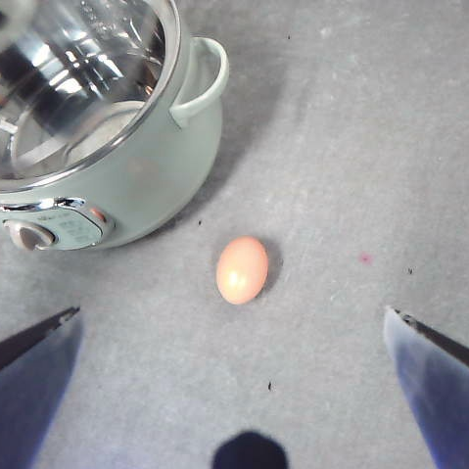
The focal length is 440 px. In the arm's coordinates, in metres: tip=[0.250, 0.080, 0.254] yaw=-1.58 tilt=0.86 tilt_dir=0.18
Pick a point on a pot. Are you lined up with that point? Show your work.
Pot: at (159, 165)
Spot straight below the gripper: (305, 405)
Error right in the picture ≈ -0.102 m
Error up in the picture ≈ 0.170 m
Picture right, in the arm's axes = (cos(yaw), sin(yaw)) = (cos(-1.58), sin(-1.58)) = (-0.009, -1.000)
Picture up, in the arm's axes = (-sin(yaw), cos(yaw)) = (1.000, -0.009)
Move = error right * picture right + error up * picture up = -0.102 * (-0.009, -1.000) + 0.170 * (1.000, -0.009) = (0.171, 0.100) m
Goal = tip + move = (0.250, 0.080) + (0.171, 0.100) = (0.421, 0.180) m
Length of the move = sqrt(0.171^2 + 0.100^2) = 0.198 m
Lined up (within 0.02 m)? 0.198 >= 0.02, so no
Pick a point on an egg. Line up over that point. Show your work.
Egg: at (242, 269)
Spot straight below the gripper: (305, 405)
Error right in the picture ≈ -0.044 m
Error up in the picture ≈ 0.100 m
Picture right, in the arm's axes = (cos(yaw), sin(yaw)) = (cos(-1.58), sin(-1.58)) = (-0.009, -1.000)
Picture up, in the arm's axes = (-sin(yaw), cos(yaw)) = (1.000, -0.009)
Move = error right * picture right + error up * picture up = -0.044 * (-0.009, -1.000) + 0.100 * (1.000, -0.009) = (0.100, 0.043) m
Goal = tip + move = (0.250, 0.080) + (0.100, 0.043) = (0.350, 0.123) m
Length of the move = sqrt(0.100^2 + 0.043^2) = 0.109 m
Lined up to begin with (within 0.02 m)? 0.109 >= 0.02, so no
